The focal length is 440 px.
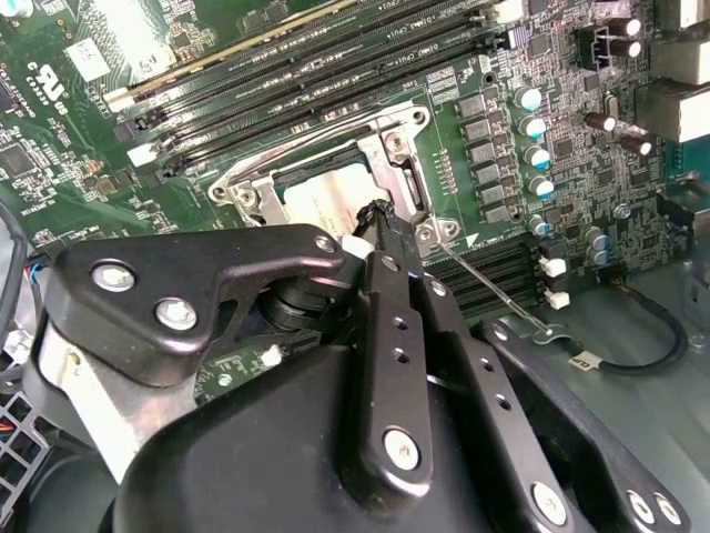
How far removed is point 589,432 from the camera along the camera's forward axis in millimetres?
97

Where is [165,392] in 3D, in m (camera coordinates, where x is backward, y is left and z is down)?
(-0.073, 0.031, 0.022)

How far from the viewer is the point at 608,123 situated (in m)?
0.18

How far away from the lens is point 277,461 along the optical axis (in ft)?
0.20

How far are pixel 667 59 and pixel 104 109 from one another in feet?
0.74

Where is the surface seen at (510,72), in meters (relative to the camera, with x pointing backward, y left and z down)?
(-0.180, -0.065, -0.078)

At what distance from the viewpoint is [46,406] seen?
0.08 metres

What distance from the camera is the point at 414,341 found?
0.09 metres

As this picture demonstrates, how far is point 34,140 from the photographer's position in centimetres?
18.4

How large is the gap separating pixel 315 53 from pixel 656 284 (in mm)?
201

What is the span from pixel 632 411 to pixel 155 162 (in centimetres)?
21.9

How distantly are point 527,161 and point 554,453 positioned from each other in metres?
0.13

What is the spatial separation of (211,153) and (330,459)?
155 mm

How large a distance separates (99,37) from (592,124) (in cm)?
20.3

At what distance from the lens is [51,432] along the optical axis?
0.26 m

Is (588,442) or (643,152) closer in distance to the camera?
(588,442)

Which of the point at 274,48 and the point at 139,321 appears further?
the point at 274,48

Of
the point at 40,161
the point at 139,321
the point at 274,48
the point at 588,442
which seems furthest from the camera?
the point at 40,161

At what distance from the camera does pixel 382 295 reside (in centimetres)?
10.4

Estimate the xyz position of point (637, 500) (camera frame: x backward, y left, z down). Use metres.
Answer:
(-0.083, -0.054, 0.045)

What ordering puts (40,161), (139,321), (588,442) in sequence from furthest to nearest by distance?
(40,161) > (588,442) > (139,321)

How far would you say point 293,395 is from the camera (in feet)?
0.24

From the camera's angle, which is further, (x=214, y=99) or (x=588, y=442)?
(x=214, y=99)
